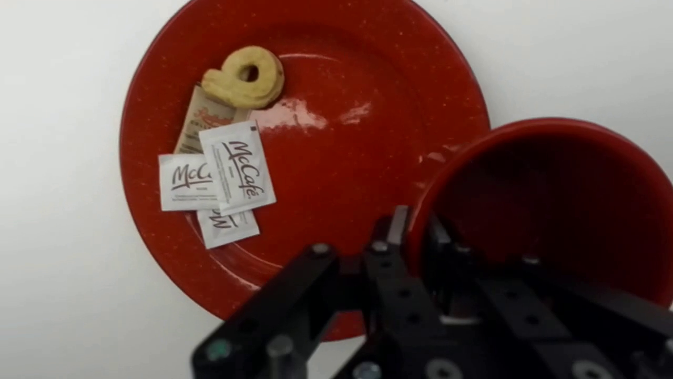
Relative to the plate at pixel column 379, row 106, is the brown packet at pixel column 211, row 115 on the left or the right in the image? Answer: Left
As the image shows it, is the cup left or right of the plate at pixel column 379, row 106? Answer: Right
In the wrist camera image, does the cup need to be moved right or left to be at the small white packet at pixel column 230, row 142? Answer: Left
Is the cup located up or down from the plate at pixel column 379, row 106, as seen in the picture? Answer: Down
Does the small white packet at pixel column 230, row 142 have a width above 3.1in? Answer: No
